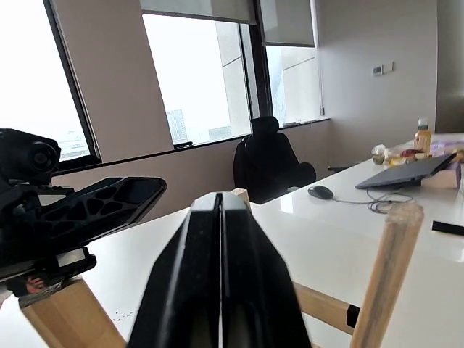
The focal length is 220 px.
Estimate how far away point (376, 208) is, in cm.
63.8
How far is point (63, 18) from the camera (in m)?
1.151
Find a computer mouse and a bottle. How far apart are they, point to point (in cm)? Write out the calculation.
Computer mouse: at (321, 192), depth ≈ 79.9 cm
Bottle: at (423, 138), depth ≈ 98.3 cm
Gap in the image plane ≈ 58.6 cm
Depth gap = 98.3 − 79.9 = 18.4 cm
Straight-line distance = √(gap in the image plane² + depth gap²) = √(58.6² + 18.4²) = 61.4 cm
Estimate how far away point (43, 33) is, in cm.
116.6
